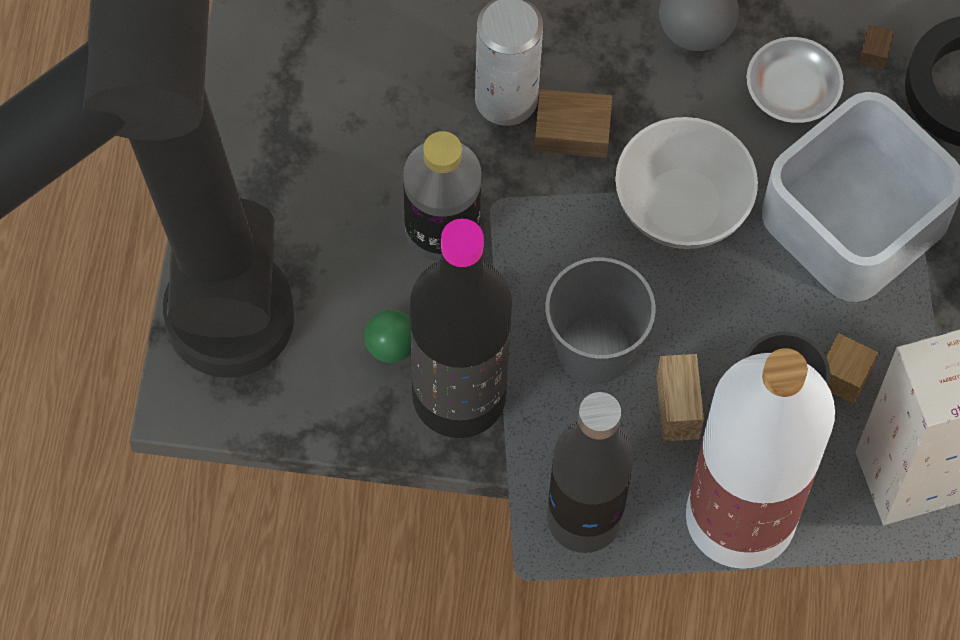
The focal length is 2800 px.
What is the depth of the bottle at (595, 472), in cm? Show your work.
Actual span ≈ 5.8 cm
Edge pixels: (552, 465), (629, 478)
Span in the image = √((629 − 552)² + (478 − 465)²) = 78 px
Depth = focal length × actual span / span in the image = 2800 × 5.8 / 78 = 208.2 cm
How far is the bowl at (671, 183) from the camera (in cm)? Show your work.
Actual span ≈ 11.5 cm
Edge pixels: (616, 183), (757, 183)
Span in the image = 757 − 616 = 141 px
Depth = focal length × actual span / span in the image = 2800 × 11.5 / 141 = 228.4 cm
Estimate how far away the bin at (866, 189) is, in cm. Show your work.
Actual span ≈ 14.6 cm
Edge pixels: (797, 259), (925, 131)
Span in the image = √((925 − 797)² + (259 − 131)²) = 181 px
Depth = focal length × actual span / span in the image = 2800 × 14.6 / 181 = 225.9 cm
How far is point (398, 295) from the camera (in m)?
2.292
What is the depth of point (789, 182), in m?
2.319
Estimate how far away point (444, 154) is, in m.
2.180
